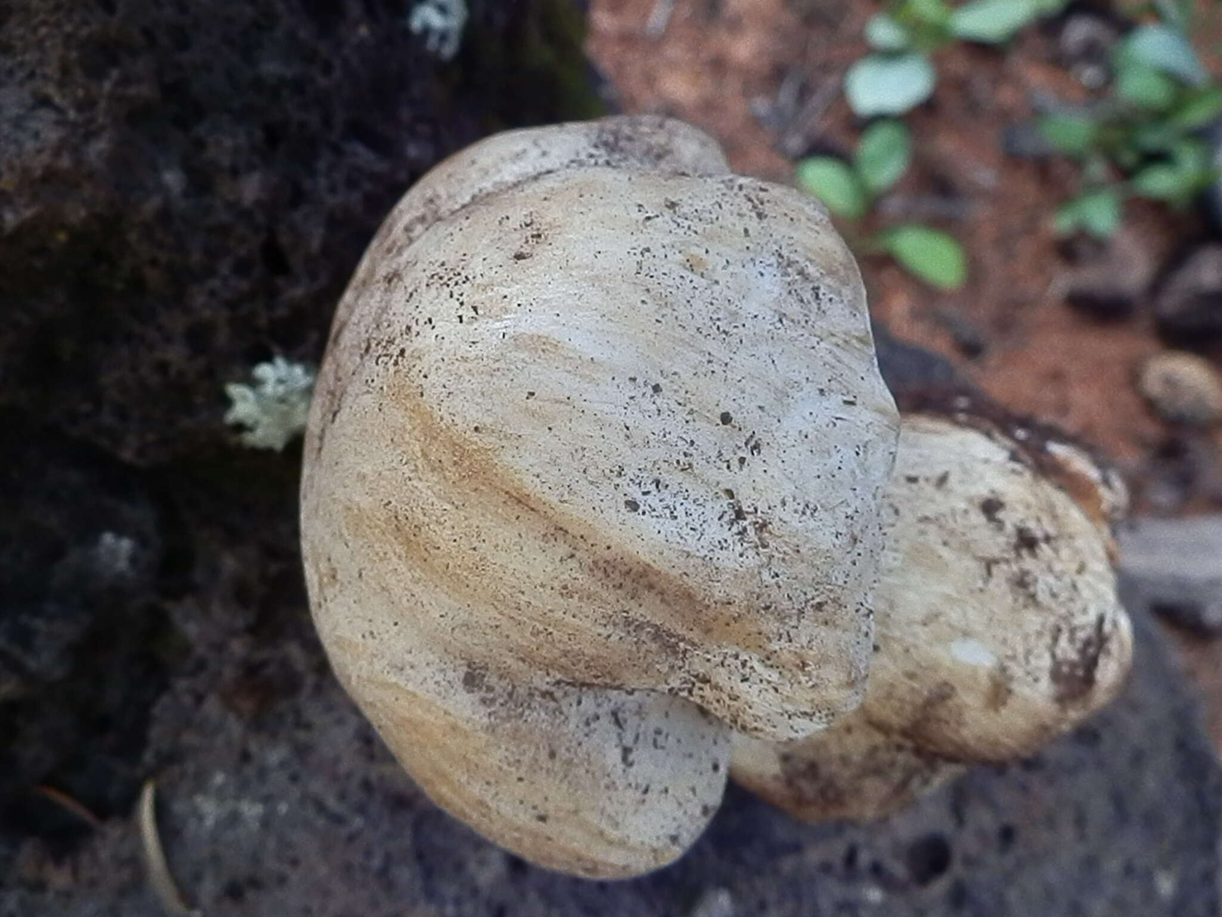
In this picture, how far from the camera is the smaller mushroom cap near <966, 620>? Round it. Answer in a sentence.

Relative to the camera, the smaller mushroom cap near <966, 620> sits at a depth of 21 centimeters.

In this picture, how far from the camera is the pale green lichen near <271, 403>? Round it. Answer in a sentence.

Relative to the camera, the pale green lichen near <271, 403> sits at a depth of 22 centimeters.

